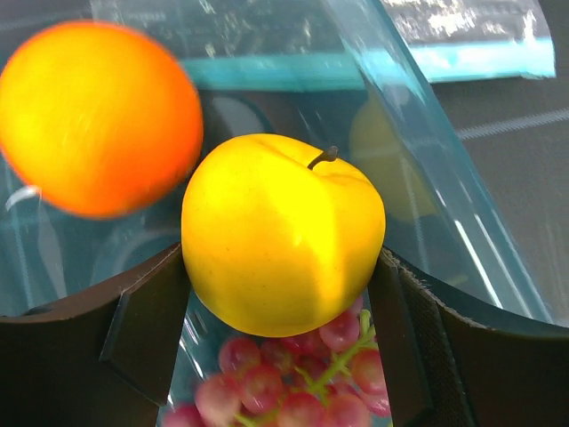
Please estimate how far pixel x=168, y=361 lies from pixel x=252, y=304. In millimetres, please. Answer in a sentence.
Between pixel x=168, y=361 and pixel x=252, y=304, the distance is 37 millimetres.
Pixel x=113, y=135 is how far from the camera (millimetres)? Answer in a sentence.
Pixel x=113, y=135 appears at a camera distance of 125 millimetres.
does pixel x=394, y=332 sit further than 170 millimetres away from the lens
No
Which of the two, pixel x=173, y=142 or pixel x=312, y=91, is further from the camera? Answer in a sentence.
Of pixel x=173, y=142 and pixel x=312, y=91, the one farther from the camera is pixel x=312, y=91.
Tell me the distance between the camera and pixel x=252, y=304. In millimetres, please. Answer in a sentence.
The scene depth at pixel x=252, y=304 is 111 millimetres.
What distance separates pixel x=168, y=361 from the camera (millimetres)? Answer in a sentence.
Pixel x=168, y=361 lies at roughly 118 millimetres from the camera.
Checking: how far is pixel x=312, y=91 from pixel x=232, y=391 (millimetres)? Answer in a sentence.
The real-world distance between pixel x=312, y=91 and pixel x=232, y=391 is approximately 150 millimetres.
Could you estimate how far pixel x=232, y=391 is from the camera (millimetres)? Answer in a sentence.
In camera coordinates, pixel x=232, y=391 has a depth of 146 millimetres.
